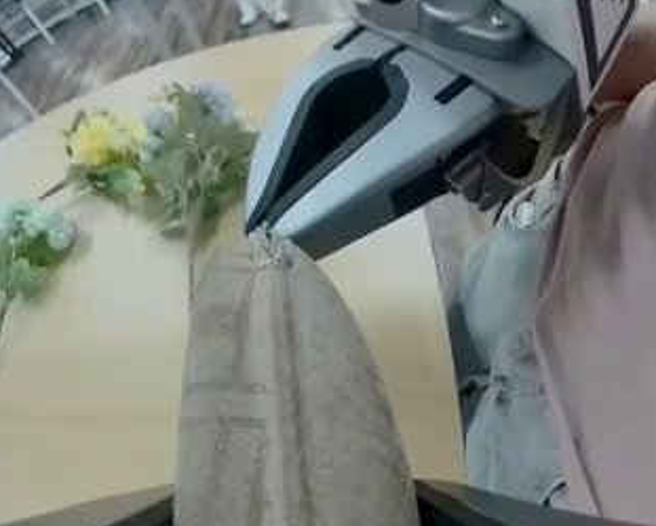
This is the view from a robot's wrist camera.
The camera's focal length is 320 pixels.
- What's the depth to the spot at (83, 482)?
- 24.9 cm.
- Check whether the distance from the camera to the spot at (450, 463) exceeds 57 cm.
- No.
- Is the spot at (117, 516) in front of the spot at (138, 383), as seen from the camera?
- Yes.
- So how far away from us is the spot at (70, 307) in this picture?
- 35.1 cm.
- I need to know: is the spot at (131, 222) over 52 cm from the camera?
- No.
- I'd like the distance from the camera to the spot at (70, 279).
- 37.0 cm.
